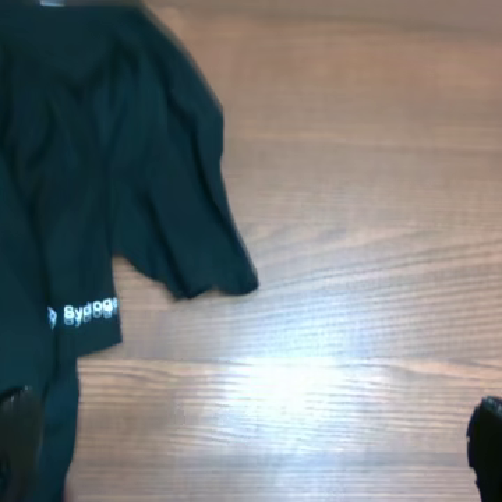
The side offset from the fingertips to the dark fabric at x=16, y=119 works out to 22.0cm to the left.
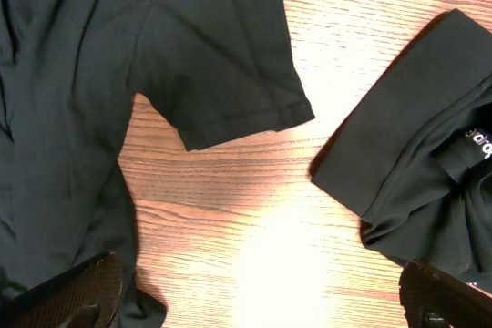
The side offset from the fingertips to the dark fabric at x=436, y=164 works out to 15.0cm to the right.
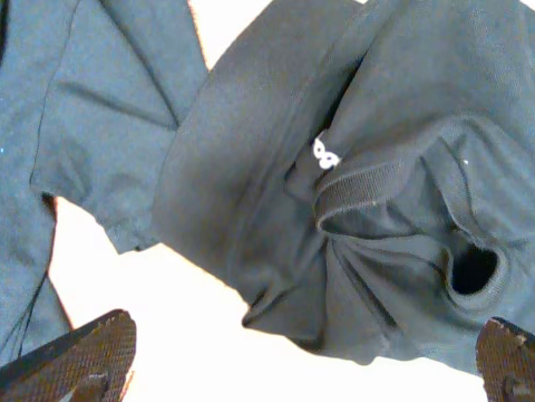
The side offset from the fingertips to the dark fabric at x=482, y=216 works out to 9.9cm to the right.
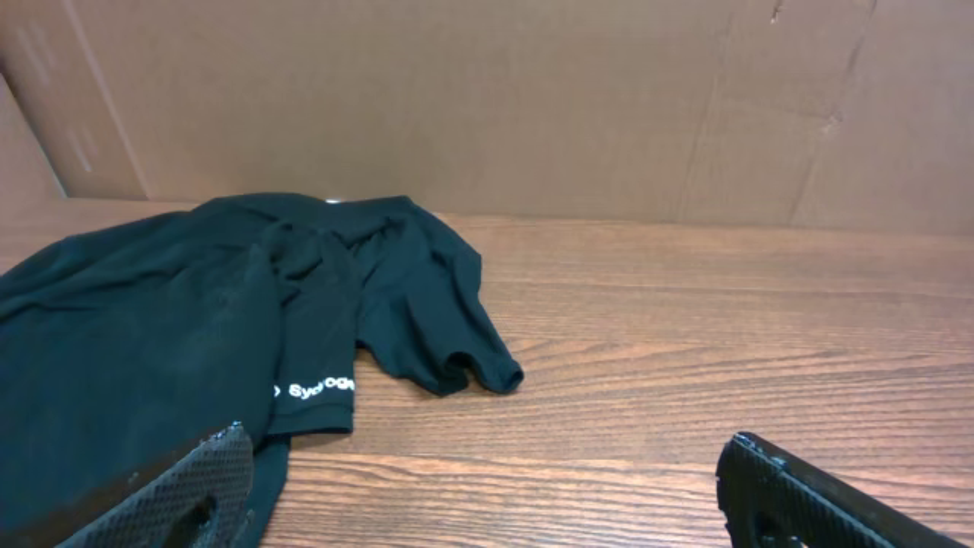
The side offset from the fingertips to the dark fabric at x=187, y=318 works out to 23.2cm to the left.
